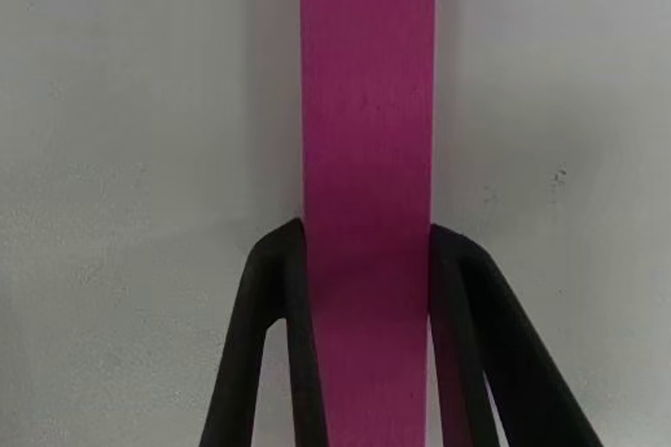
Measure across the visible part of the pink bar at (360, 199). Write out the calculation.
Actual size ≈ 1.7 cm
Opposite edges: (303, 199), (430, 199)
Size in the image = 430 − 303 = 127 px
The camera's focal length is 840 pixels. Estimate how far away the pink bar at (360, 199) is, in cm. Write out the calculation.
Depth = focal length × actual size / size in the image = 840 × 1.7 / 127 = 11.2 cm
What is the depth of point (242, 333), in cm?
10.1
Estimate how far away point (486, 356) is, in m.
0.109
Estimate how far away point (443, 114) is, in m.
0.123
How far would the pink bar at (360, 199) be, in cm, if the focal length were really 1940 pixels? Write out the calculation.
Depth = focal length × actual size / size in the image = 1940 × 1.7 / 127 = 26.0 cm
